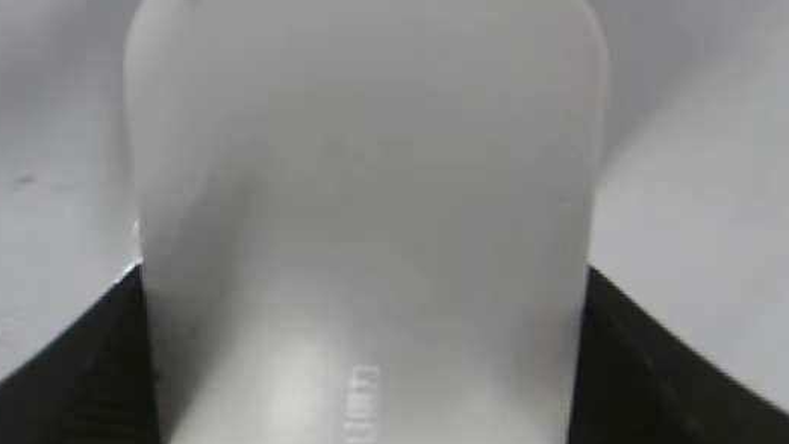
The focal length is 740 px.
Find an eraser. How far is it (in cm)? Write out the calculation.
Position in the image: (365, 197)
Edge pixels: (141, 246), (586, 246)
Span in the image = 586 − 141 = 445 px
Real span ≈ 6.0 cm
Distance from the camera = focal length × real span ÷ span in the image = 740 × 6.0 ÷ 445 = 10.0 cm
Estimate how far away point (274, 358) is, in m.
0.103
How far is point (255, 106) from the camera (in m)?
0.095
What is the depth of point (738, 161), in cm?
14.8
